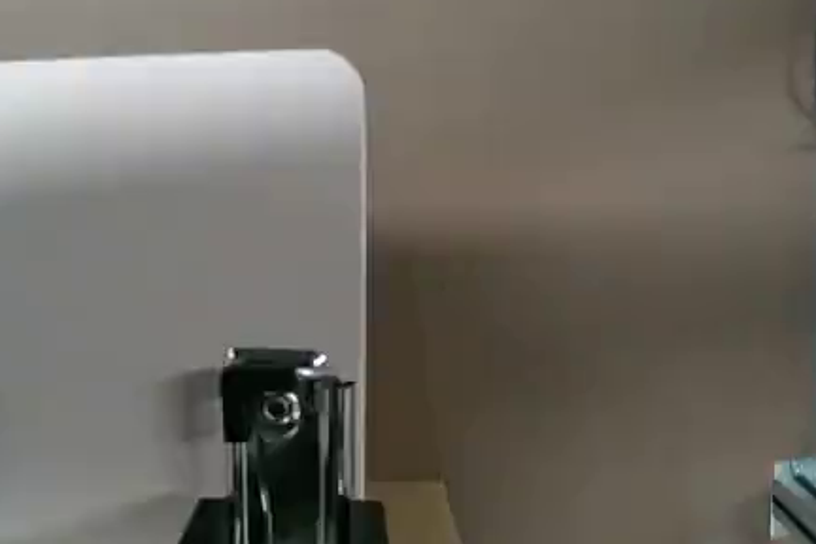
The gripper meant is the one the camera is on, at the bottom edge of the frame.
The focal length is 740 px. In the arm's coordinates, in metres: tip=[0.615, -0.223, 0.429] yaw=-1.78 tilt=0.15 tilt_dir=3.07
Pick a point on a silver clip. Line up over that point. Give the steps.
Silver clip: at (280, 490)
Spot straight below the gripper: (293, 538)
Gap right in the image ≈ -0.001 m
Gap up in the image ≈ 0.016 m
Image right, in the arm's axes = (cos(yaw), sin(yaw)) = (cos(-1.78), sin(-1.78)) = (-0.208, -0.978)
Image up, in the arm's axes = (-sin(yaw), cos(yaw)) = (0.978, -0.208)
Move = gap right × image right + gap up × image up = -0.001 × (-0.208, -0.978) + 0.016 × (0.978, -0.208) = (0.016, -0.002) m
Goal = tip + move = (0.615, -0.223) + (0.016, -0.002) = (0.631, -0.225) m
Length of the move = √(0.016² + (-0.002)²) = 0.016 m
Lined up already (within 0.02 m)? 0.016 < 0.02, so yes
